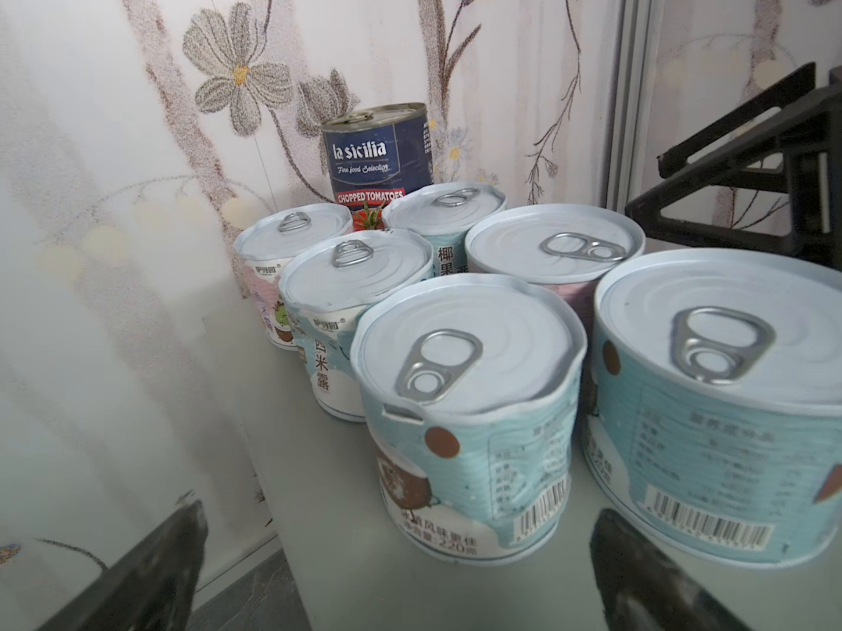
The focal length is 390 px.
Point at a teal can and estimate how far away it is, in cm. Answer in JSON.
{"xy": [764, 369], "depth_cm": 9.7}
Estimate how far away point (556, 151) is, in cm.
64.4
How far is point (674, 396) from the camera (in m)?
0.101
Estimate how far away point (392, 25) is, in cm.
43.2
